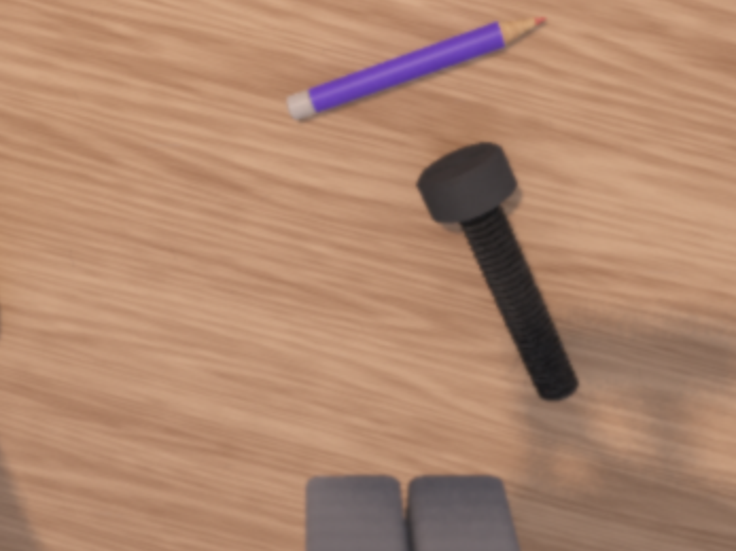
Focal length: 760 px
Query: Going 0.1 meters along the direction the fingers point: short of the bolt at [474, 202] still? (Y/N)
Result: Y.
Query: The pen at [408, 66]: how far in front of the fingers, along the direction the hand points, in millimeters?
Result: About 239 millimeters.
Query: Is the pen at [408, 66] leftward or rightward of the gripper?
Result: Right.
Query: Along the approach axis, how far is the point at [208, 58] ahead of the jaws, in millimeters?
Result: About 259 millimeters.
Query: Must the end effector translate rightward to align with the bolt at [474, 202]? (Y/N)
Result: Y.
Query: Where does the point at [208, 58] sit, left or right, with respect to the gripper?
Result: Left.
